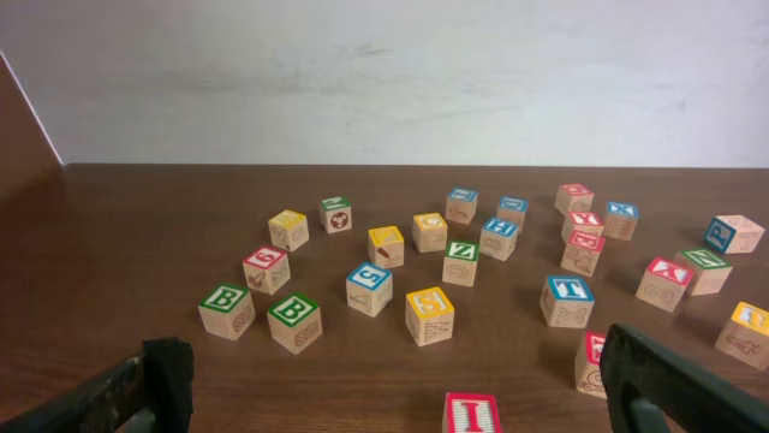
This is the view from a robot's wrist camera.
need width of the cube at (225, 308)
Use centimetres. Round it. Approx. 5 cm
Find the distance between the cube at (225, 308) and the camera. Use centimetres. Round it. Approx. 30 cm
